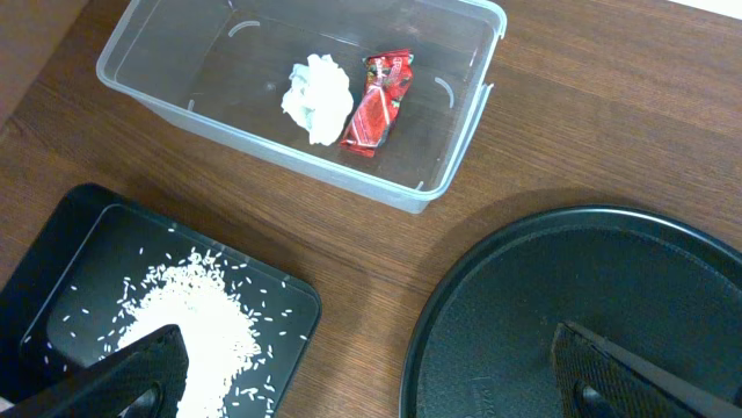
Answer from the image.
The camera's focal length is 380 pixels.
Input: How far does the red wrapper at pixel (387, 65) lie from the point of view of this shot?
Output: Looks like 38.9cm.
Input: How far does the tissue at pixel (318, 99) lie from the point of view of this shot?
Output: Looks like 36.9cm.
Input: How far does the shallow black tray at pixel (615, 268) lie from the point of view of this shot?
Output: Looks like 35.1cm.
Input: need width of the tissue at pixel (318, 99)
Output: About 6.8cm, judging by the image.
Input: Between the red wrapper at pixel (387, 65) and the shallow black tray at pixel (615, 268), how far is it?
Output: Around 29.7cm, point to point.
